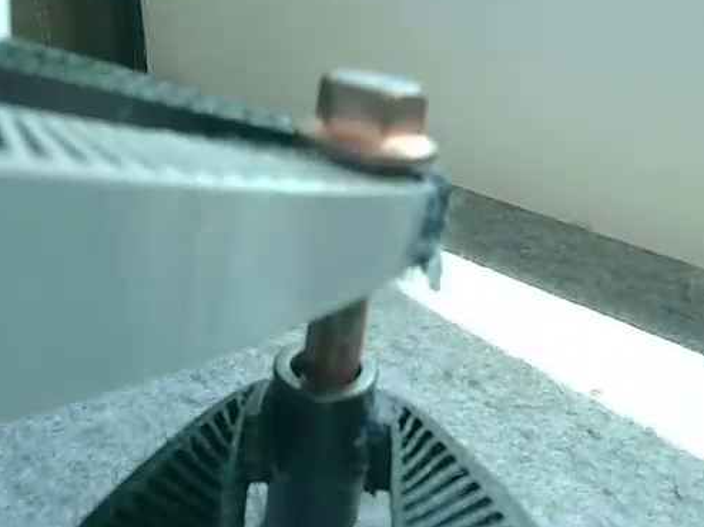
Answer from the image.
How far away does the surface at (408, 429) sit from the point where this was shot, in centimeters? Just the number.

11.0

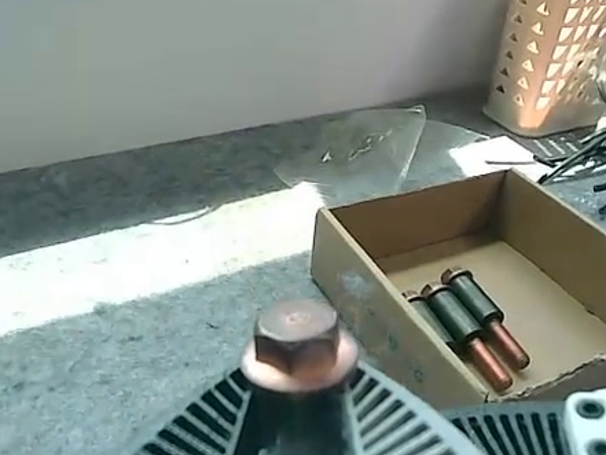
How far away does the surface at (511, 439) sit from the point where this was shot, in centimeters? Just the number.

12.6

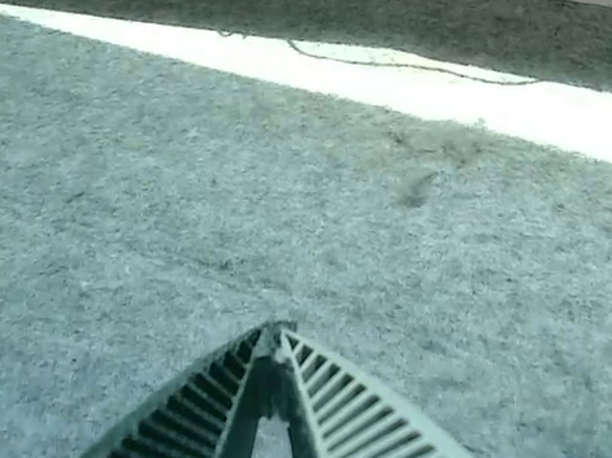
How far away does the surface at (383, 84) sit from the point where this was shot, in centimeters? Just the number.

34.5

